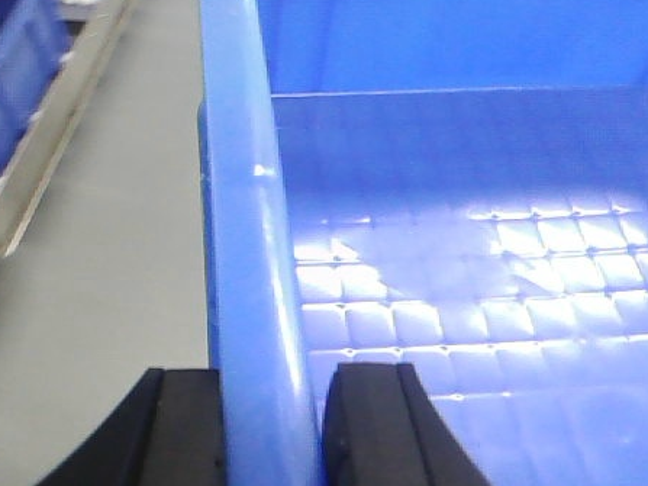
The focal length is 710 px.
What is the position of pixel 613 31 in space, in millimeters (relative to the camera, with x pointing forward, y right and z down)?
(379, 148, -109)

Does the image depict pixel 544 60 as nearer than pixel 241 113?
No

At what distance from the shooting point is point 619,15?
368 mm

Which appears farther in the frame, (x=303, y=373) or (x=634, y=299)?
(x=634, y=299)

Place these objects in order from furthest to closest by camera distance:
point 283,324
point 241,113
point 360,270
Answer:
point 360,270, point 241,113, point 283,324

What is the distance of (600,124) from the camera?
402mm

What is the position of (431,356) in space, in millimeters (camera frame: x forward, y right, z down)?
(315, 45, 48)

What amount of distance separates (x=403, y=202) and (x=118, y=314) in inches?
37.78

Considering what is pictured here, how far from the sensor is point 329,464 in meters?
0.11

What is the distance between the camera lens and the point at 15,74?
3.658 feet

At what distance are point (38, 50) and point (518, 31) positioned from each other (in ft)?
3.38

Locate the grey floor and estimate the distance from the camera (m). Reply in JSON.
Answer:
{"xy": [123, 248], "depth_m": 1.298}

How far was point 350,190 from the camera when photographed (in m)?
0.36

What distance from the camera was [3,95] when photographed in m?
1.09

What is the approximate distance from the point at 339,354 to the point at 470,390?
0.06 meters

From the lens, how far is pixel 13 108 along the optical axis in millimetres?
1129

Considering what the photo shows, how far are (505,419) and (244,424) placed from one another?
209mm

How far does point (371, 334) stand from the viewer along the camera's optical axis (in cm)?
31.6
